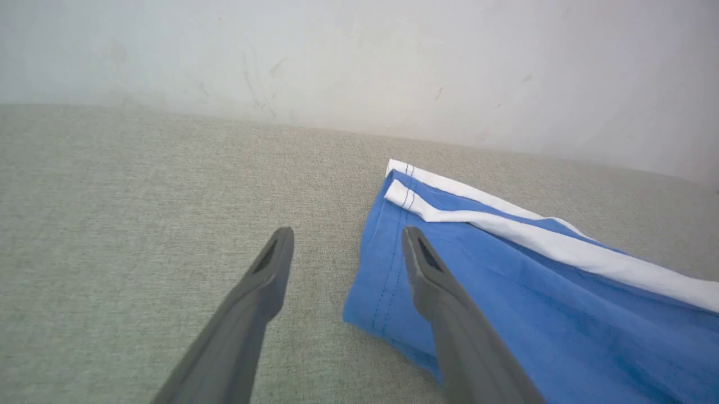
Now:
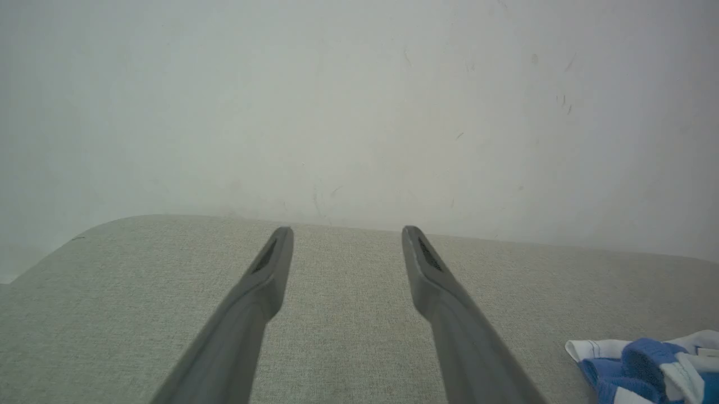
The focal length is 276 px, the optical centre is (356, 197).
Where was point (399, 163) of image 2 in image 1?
[371, 32]
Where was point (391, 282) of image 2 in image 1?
[343, 221]
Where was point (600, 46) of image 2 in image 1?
out of view
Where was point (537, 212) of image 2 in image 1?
[535, 115]
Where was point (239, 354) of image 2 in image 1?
on the gripper
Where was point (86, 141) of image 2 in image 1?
out of view
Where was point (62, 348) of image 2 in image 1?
out of view
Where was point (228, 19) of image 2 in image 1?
out of view
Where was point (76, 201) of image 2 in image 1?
out of view
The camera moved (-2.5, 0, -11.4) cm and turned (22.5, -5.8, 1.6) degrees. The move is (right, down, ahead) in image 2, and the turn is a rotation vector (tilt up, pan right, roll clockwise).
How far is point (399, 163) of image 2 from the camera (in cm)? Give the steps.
Match in image 1: (371, 32)
Lens distortion: small
Corrected for the turn = (371, 32) rotated by (-22.5, 5.8, -1.6) degrees = (393, 155)
Shift in y = 155 − 163 = -8 px, too small to triangulate
Depth ≈ 49.0 cm
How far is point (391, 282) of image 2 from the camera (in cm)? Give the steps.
Match in image 1: (343, 221)
Lens distortion: small
Corrected for the turn = (343, 221) rotated by (-22.5, 5.8, -1.6) degrees = (374, 341)
Shift in y = 341 − 282 = 59 px
Pixels from centre = 341 − 197 = 144 px
Depth = (focal length × move down − pixels from centre × move ahead) / shift = (276 × 0 − 144 × (-11.4)) / 59 = (0 − (-1641.6)) / 59 = 1641.6 / 59 = 27.8 cm
